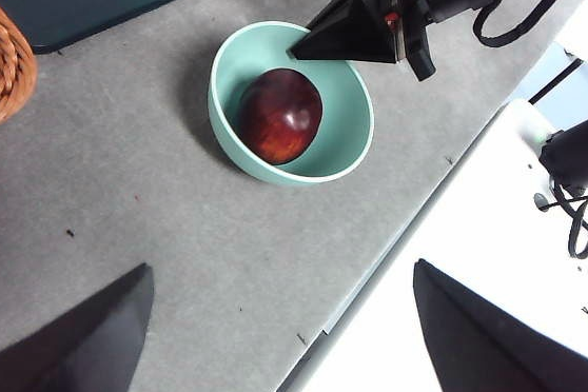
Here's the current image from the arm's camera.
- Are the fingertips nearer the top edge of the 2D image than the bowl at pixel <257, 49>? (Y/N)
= N
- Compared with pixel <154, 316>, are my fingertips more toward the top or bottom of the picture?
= top
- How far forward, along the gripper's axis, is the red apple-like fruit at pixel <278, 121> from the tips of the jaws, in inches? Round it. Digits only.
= 8
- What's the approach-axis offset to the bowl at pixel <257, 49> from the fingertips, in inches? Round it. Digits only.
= 10
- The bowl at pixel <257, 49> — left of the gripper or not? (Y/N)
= Y
